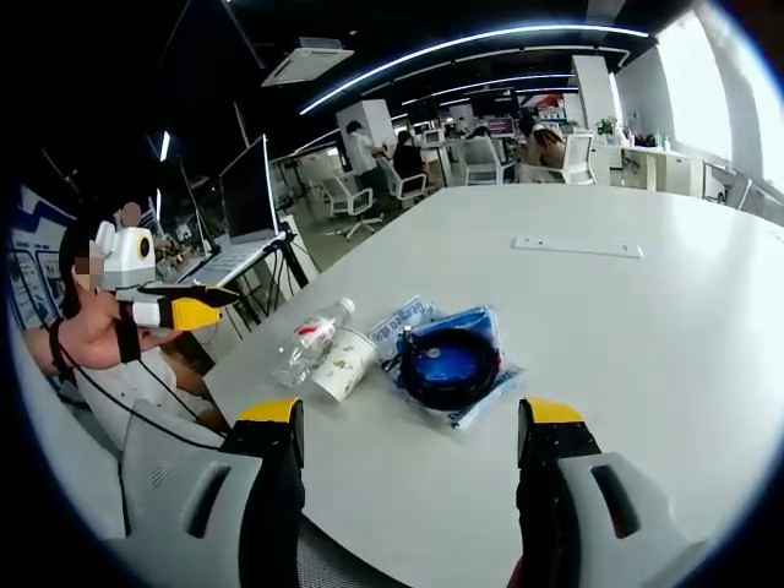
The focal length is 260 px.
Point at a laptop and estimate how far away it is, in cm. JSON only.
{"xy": [246, 189], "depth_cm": 53.8}
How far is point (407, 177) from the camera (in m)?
2.963
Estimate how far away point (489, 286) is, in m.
0.419
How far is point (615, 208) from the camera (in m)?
0.541
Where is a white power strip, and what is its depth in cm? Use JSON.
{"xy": [543, 244], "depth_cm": 48.3}
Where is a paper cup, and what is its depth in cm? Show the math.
Pixel: (347, 361)
Edge pixels: (327, 350), (363, 376)
Span in pixels = √((363 − 327)² + (376 − 350)²) = 44 px
Real span ≈ 5.3 cm
Distance = focal length × real span / span in pixels = 260 × 5.3 / 44 = 31.3 cm
